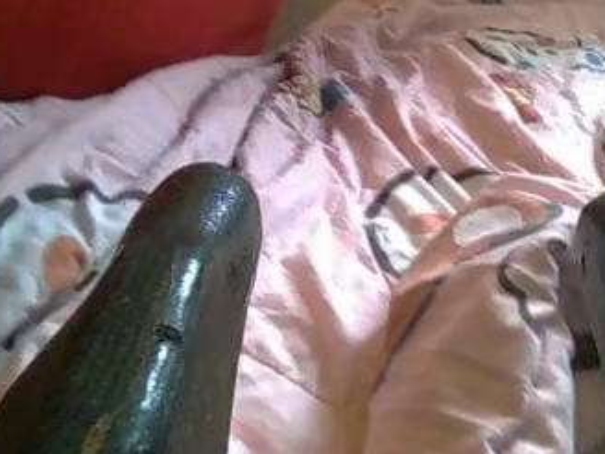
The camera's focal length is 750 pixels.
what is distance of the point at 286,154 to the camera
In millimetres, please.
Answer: I'd say 631mm.
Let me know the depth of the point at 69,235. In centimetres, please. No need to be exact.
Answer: Depth: 44cm.
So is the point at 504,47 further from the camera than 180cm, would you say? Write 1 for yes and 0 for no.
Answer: 0
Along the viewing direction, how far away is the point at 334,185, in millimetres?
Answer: 613mm, roughly.
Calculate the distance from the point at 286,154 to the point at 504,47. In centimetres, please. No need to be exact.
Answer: I get 46cm.
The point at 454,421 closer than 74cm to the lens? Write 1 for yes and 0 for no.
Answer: 1
